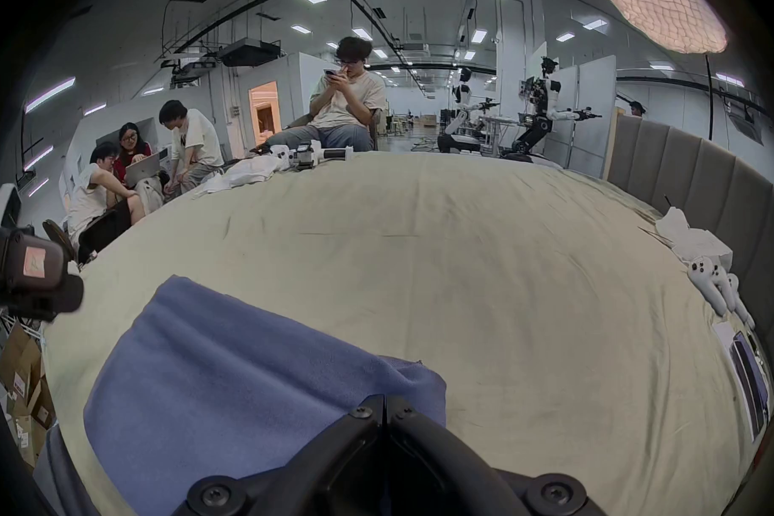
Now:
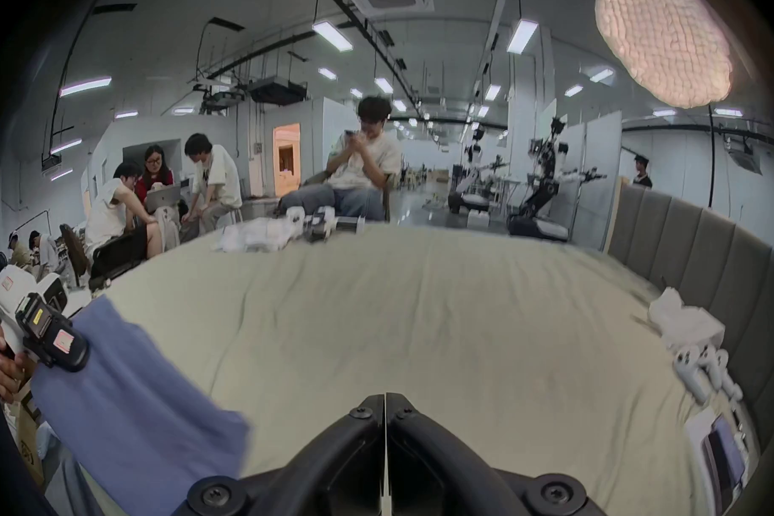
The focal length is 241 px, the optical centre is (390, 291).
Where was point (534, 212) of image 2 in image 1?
[527, 148]
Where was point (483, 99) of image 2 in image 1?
[469, 43]
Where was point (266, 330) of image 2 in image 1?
[252, 235]
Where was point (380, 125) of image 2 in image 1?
[361, 65]
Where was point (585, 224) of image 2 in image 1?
[581, 162]
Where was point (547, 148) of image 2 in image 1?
[539, 86]
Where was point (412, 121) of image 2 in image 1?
[395, 69]
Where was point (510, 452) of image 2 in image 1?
[554, 323]
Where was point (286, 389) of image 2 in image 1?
[274, 278]
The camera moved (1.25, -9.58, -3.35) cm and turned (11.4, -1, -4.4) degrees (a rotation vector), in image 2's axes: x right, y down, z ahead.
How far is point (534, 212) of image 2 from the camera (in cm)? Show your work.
Match in image 1: (527, 148)
Lens distortion: too large to triangulate
Estimated depth ≈ 224.3 cm
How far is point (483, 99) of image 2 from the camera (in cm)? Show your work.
Match in image 1: (469, 43)
Lens distortion: too large to triangulate
Estimated depth ≈ 508.0 cm
